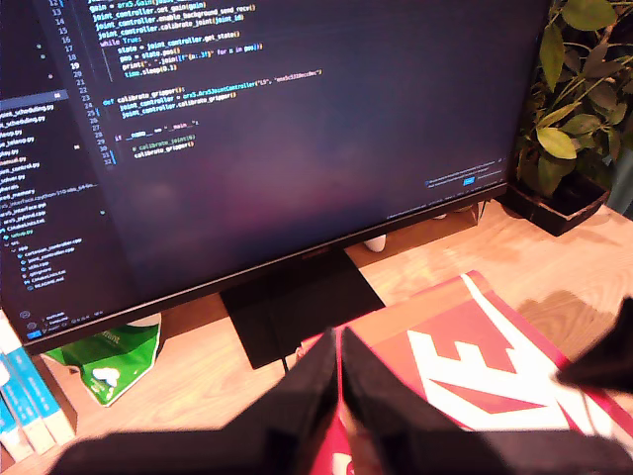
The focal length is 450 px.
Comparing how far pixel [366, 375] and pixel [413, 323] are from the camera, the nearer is pixel [366, 375].
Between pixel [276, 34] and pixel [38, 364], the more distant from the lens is pixel [38, 364].
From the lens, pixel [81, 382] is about 48.9 centimeters away.
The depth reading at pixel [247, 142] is 37.2 centimeters.
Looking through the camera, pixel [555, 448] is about 5.4 centimeters away.
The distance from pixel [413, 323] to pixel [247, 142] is 22.5 centimeters.
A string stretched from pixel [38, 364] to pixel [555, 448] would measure 55.8 centimeters.
